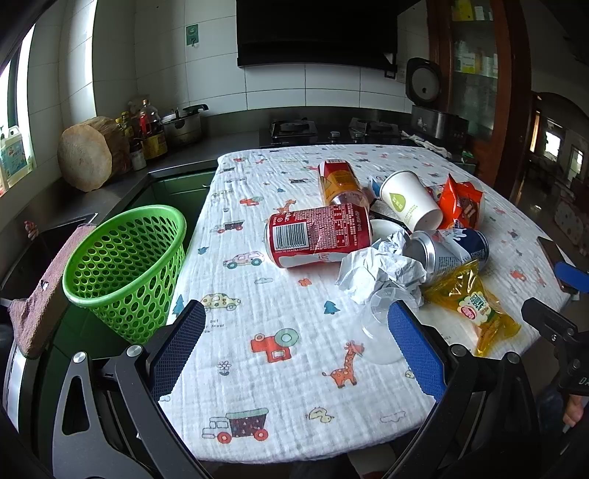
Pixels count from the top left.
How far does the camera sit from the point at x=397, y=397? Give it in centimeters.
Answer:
14.4
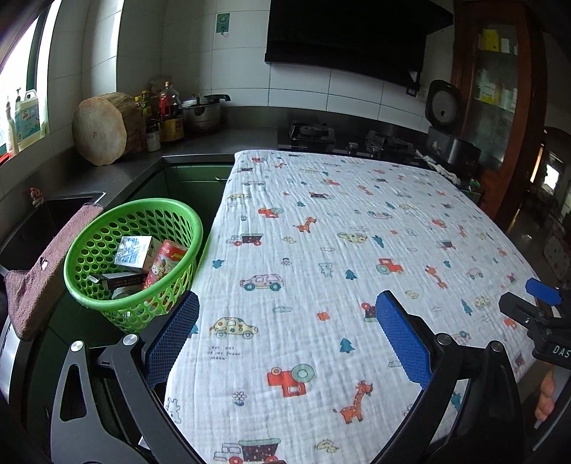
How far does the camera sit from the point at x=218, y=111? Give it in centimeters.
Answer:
96.8
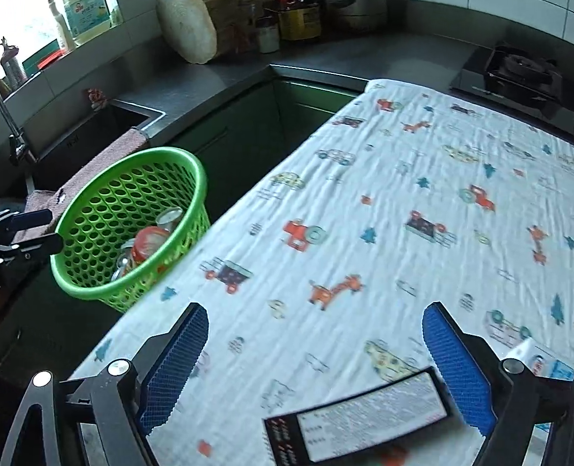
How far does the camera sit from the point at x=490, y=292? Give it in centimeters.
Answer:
22.4
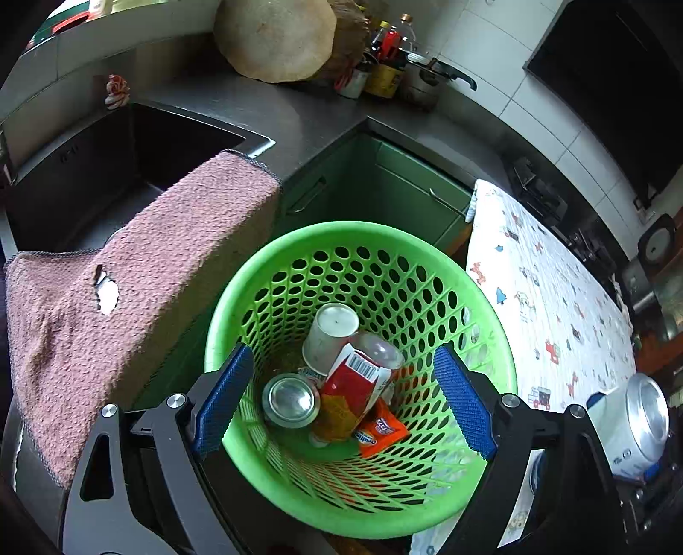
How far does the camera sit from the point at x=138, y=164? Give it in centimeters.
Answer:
40.8
